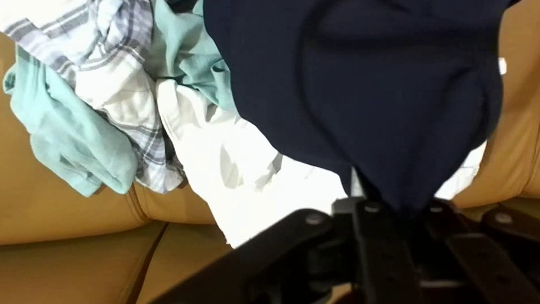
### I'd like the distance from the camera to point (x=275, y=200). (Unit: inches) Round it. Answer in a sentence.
Along the camera's viewing axis, point (x=275, y=200) is 18in out.

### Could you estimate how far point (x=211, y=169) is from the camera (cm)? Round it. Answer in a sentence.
Point (x=211, y=169) has a depth from the camera of 47cm.

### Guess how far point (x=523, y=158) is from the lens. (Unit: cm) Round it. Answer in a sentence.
Along the camera's viewing axis, point (x=523, y=158) is 59cm out.

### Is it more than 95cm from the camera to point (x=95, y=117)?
no

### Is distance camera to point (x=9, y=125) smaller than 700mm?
yes

